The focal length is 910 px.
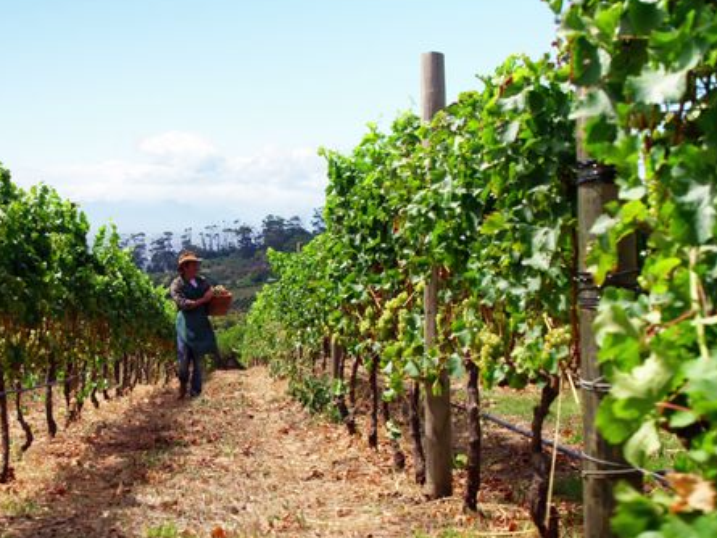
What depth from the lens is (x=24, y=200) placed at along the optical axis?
935 cm

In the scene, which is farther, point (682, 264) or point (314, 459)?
point (314, 459)

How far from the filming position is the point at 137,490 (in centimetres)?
646

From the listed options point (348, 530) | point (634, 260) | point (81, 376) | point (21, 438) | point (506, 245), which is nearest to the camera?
point (634, 260)

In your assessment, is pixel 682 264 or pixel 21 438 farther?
pixel 21 438

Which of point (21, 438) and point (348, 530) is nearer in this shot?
point (348, 530)

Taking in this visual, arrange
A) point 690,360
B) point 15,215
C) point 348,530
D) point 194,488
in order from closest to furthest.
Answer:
point 690,360, point 348,530, point 194,488, point 15,215

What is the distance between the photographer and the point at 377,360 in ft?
25.2

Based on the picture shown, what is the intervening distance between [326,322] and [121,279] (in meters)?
4.98

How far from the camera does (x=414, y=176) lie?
20.0 feet

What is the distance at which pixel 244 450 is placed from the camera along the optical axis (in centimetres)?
868

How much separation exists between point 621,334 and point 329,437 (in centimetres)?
792

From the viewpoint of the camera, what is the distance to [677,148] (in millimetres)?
2180

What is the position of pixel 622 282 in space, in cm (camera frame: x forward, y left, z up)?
(315, -84, -5)

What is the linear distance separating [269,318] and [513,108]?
2046 cm

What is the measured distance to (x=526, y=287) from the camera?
4.17 meters

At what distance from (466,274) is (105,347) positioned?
10.6m

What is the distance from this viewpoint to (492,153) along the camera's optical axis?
4245 mm

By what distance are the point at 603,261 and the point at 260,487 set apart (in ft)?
14.9

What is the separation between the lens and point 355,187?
25.5ft

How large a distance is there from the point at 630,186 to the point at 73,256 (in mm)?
9045

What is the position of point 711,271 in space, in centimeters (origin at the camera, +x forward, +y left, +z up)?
(200, -71, -1)

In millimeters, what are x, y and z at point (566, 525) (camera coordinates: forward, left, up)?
(5360, -1164, -1473)
